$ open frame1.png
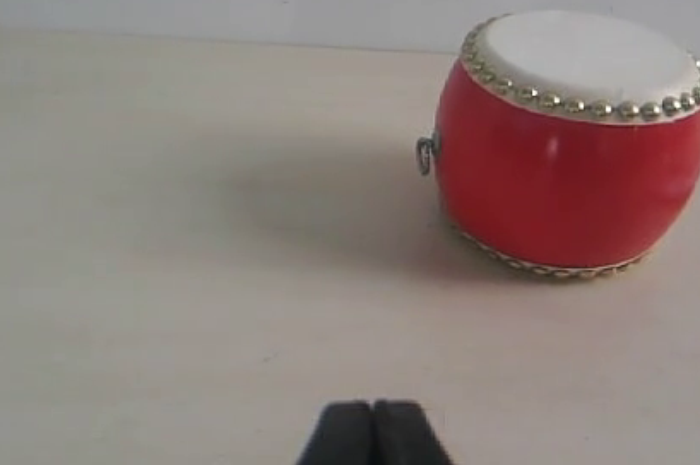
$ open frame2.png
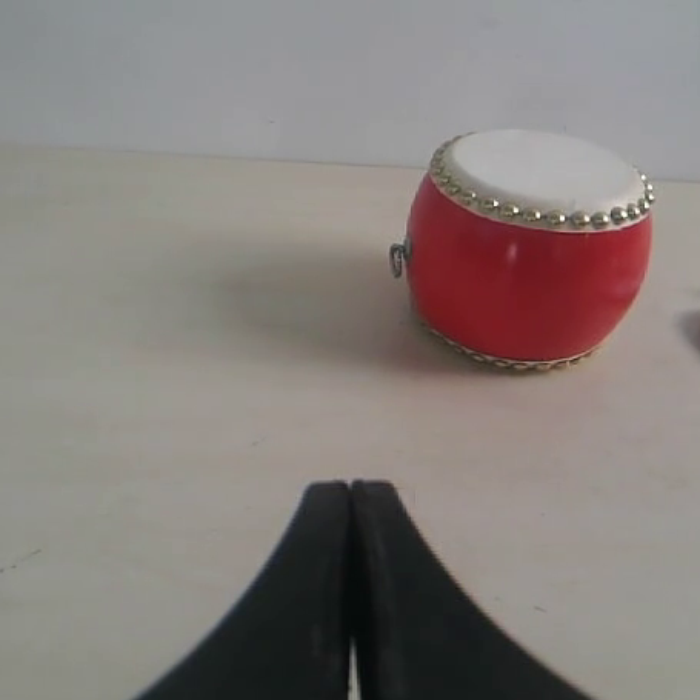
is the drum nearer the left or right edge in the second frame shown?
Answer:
Right.
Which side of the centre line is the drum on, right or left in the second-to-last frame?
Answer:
Right.
